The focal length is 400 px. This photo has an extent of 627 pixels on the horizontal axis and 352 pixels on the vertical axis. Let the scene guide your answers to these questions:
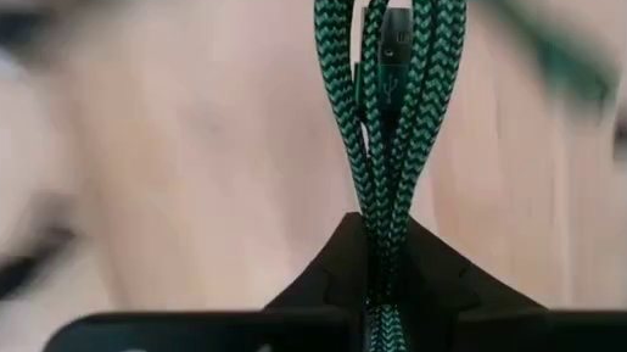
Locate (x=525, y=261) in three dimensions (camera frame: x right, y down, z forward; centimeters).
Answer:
(14.2, 5.7, 25.3)

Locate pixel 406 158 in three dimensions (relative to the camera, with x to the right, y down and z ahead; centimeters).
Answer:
(1.9, -0.4, 8.1)

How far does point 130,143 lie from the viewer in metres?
0.204

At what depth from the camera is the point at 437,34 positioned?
0.074 metres

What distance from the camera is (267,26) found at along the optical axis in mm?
202

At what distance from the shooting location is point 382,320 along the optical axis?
0.089 metres

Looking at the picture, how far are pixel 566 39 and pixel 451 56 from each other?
20.7 cm

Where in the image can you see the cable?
(390, 90)

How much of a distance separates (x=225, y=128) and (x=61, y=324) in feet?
0.436

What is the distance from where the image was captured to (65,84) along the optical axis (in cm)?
19.5

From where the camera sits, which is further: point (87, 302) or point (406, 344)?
point (87, 302)

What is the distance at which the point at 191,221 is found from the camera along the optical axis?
216 mm

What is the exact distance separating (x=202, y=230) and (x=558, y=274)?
235mm

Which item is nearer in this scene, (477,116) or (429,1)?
(429,1)

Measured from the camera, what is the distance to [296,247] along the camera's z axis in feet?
0.745

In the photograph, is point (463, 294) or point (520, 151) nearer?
point (463, 294)

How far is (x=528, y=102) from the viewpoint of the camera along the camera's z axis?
231 mm

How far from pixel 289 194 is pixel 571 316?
189mm
